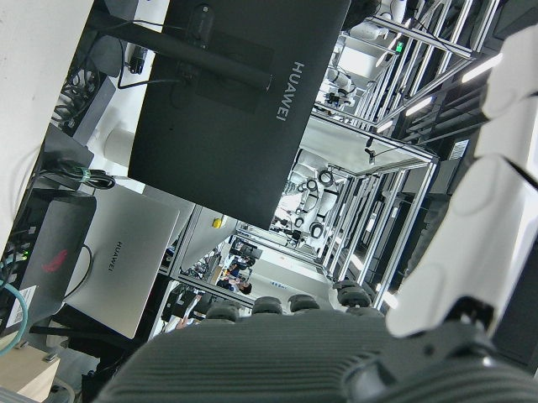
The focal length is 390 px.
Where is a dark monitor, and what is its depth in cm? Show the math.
Position in the image: (217, 138)
Endpoints: (155, 60), (308, 115)
Size in pixels = sqrt((308 - 155)**2 + (115 - 60)**2) = 163 px
Real size ~ 31.3 cm
Distance = focal length * real size / size in pixels = 390 * 31.3 / 163 = 74.9 cm
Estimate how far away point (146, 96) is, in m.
0.76
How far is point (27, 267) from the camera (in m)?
0.67
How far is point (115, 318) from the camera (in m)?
0.89
